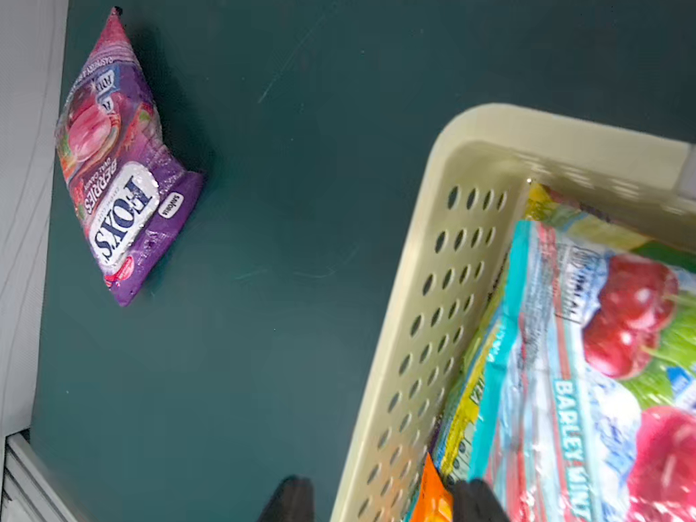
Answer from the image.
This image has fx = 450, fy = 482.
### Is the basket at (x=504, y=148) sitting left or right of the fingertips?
Right.

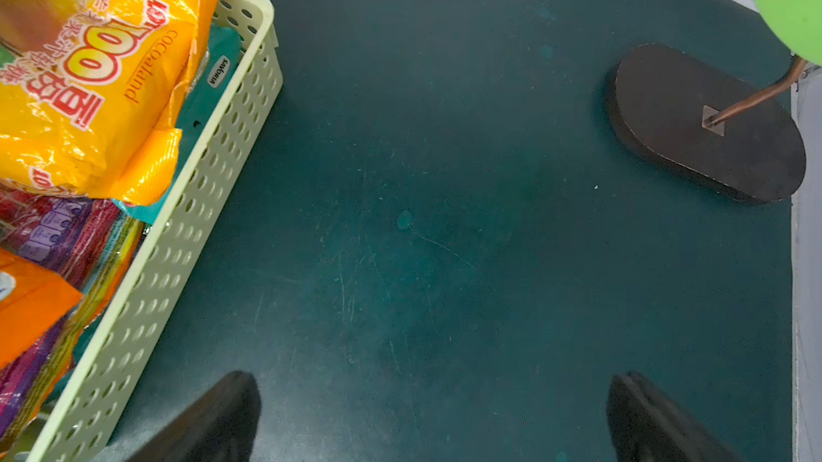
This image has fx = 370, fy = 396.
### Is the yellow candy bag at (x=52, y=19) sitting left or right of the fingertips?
Left.

